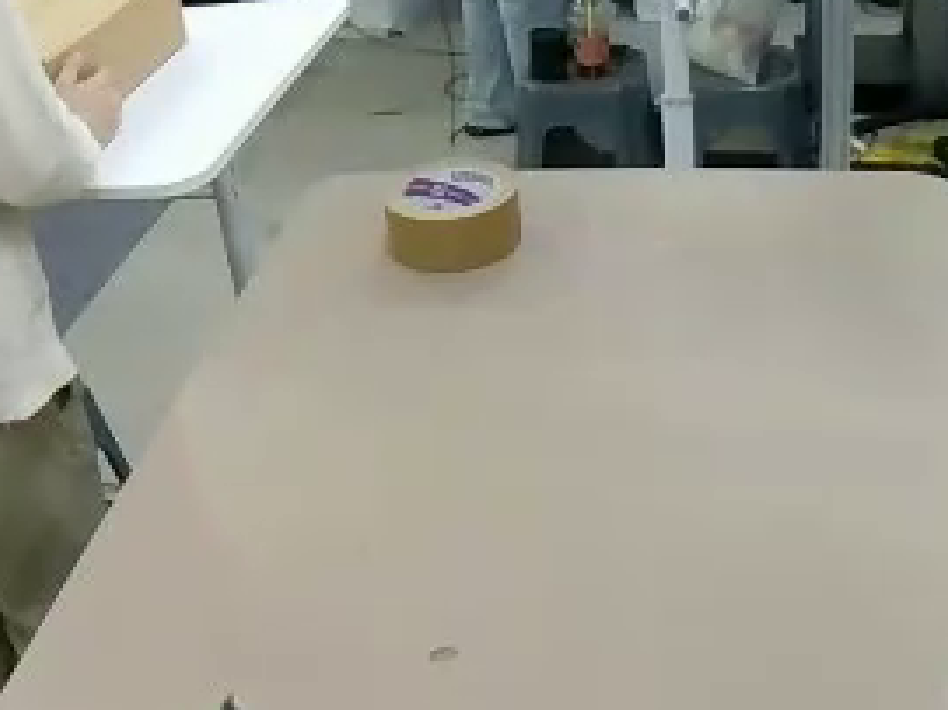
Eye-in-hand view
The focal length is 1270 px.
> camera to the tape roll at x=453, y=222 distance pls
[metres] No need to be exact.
0.97 metres
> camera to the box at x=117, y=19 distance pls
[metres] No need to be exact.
1.36 metres
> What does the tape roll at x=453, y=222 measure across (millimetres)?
106 millimetres
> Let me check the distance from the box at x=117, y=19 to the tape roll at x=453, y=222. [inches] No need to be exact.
24 inches
